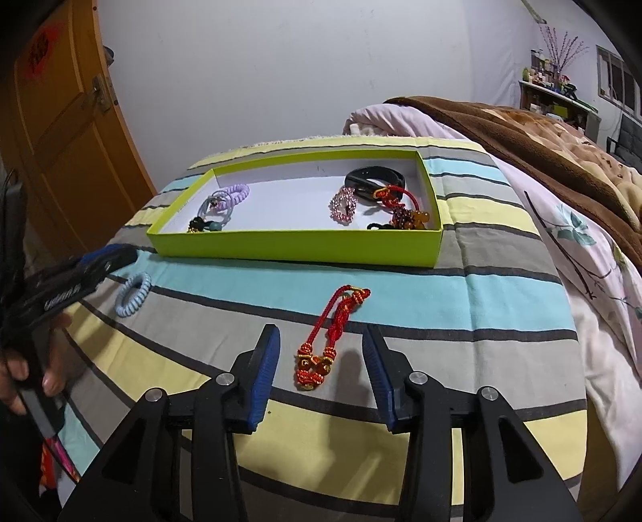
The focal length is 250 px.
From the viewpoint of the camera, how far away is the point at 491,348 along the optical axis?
4.56 inches

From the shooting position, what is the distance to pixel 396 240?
15.7 centimetres

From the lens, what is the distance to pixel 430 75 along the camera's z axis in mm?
1060

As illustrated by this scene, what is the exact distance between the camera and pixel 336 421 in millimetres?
111

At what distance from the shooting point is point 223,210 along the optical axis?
0.275m

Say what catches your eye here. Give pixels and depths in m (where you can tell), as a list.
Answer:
- lime green tray [296,244]: 0.179 m
- orange door [61,131]
- pale blue spiral hair tie [133,295]
- red corded bracelet [327,341]
- striped bedspread [482,297]: 0.141 m
- brown blanket [542,135]

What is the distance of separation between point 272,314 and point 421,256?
0.363 feet

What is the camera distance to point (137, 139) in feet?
3.104

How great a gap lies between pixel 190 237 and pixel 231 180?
15.7 centimetres

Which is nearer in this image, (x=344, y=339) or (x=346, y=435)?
(x=346, y=435)

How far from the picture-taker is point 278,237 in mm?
177

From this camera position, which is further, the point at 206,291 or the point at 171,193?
the point at 171,193

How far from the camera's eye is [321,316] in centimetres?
15.6

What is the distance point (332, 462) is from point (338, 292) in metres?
0.106

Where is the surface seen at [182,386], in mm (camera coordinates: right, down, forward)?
(-92, 79, 134)

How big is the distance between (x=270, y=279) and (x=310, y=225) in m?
0.068

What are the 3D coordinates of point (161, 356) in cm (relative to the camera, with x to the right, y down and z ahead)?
(-12.0, 6.6, 15.2)

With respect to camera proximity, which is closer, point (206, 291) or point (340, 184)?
point (206, 291)
